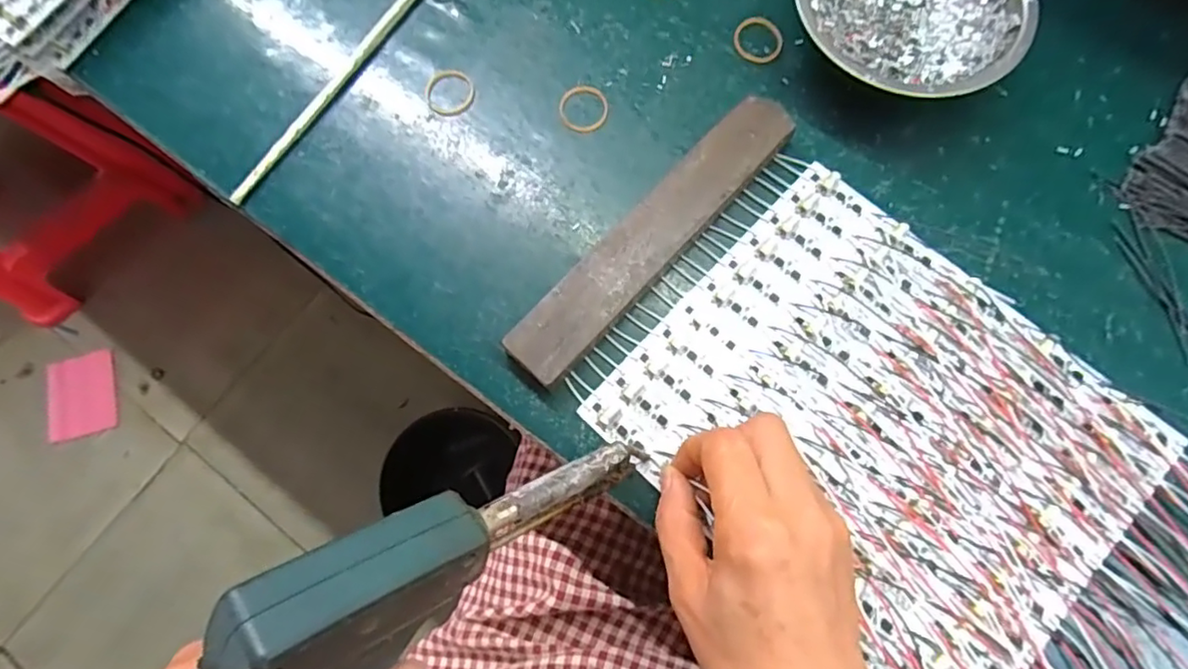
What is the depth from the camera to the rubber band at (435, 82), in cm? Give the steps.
Edge pixels: (424, 93), (476, 93)
Real size across the line of sight ≈ 3.1 cm
Size in the image = 476 − 424 = 52 px
Focal length ≈ 610 px
Distance = focal length × real size ÷ size in the image = 610 × 3.1 ÷ 52 = 36.4 cm
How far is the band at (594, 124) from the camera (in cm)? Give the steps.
Edge pixels: (558, 109), (609, 109)
Real size across the line of sight ≈ 3.0 cm
Size in the image = 609 − 558 = 51 px
Distance = focal length × real size ÷ size in the image = 610 × 3.0 ÷ 51 = 35.9 cm
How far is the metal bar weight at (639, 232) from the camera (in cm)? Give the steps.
Edge pixels: (523, 366), (782, 106)
Real size across the line of sight ≈ 19.7 cm
Size in the image = √((782 − 523)² + (366 − 106)²) = 367 px
Distance = focal length × real size ÷ size in the image = 610 × 19.7 ÷ 367 = 32.7 cm
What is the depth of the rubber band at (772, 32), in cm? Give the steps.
Edge pixels: (732, 40), (783, 40)
Real size across the line of sight ≈ 3.1 cm
Size in the image = 783 − 732 = 51 px
Distance = focal length × real size ÷ size in the image = 610 × 3.1 ÷ 51 = 37.1 cm
